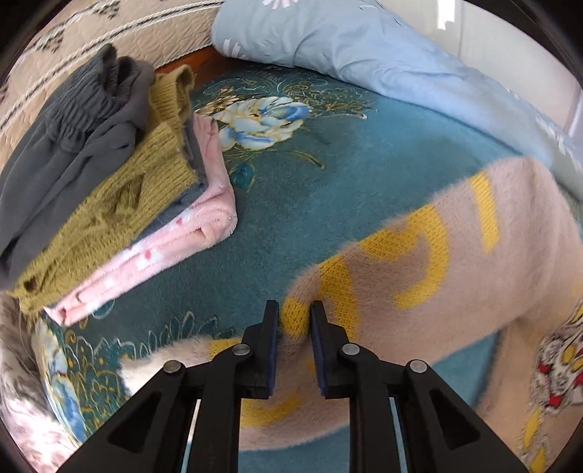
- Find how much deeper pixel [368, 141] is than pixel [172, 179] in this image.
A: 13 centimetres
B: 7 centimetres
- A
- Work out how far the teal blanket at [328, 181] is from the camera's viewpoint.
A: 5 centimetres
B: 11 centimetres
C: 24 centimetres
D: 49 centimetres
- C
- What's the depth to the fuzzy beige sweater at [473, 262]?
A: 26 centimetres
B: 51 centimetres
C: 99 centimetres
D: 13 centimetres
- D
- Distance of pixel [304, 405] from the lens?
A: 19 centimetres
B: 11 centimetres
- B
